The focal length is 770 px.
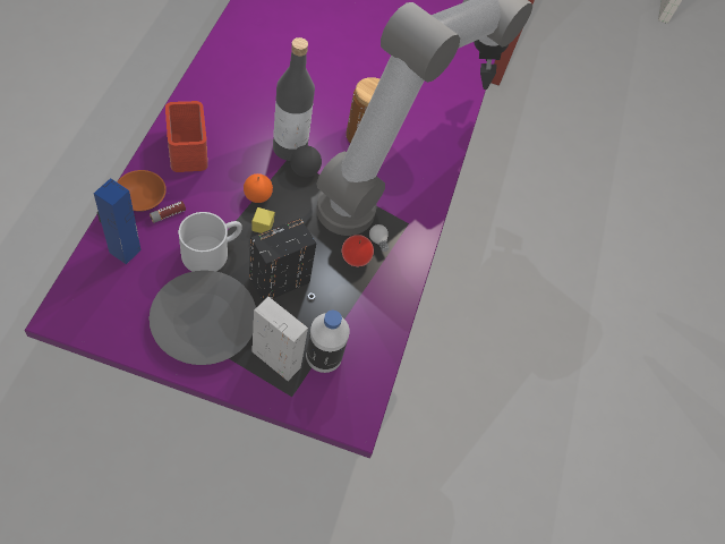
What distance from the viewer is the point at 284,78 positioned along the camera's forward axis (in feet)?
4.886

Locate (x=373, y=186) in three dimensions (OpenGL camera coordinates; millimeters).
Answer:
(21, 166, -1484)

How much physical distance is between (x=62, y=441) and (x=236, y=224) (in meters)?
0.840

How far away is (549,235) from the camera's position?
2453 mm

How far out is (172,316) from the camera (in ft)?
4.697

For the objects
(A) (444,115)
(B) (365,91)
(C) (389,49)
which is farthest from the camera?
(A) (444,115)

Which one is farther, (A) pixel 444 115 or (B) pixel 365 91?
(A) pixel 444 115

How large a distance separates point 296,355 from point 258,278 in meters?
0.188

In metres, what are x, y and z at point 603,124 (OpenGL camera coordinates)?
(0.857, 0.527, -2.737)

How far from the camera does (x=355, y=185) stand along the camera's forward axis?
4.872ft

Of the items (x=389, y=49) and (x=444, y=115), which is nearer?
(x=389, y=49)

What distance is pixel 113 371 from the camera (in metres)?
2.020

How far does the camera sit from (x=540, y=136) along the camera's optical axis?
8.740 ft

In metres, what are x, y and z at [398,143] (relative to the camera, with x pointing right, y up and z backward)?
(0.080, 0.291, -1.731)

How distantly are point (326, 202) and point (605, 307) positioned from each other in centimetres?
114.5

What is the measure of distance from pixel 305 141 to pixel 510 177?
3.637 feet

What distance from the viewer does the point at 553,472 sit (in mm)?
2053

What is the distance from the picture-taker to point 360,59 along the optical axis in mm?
1848

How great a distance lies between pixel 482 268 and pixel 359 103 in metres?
0.908

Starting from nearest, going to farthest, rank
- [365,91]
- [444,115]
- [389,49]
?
1. [389,49]
2. [365,91]
3. [444,115]

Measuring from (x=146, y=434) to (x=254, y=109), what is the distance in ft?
2.852

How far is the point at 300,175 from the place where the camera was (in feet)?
5.304
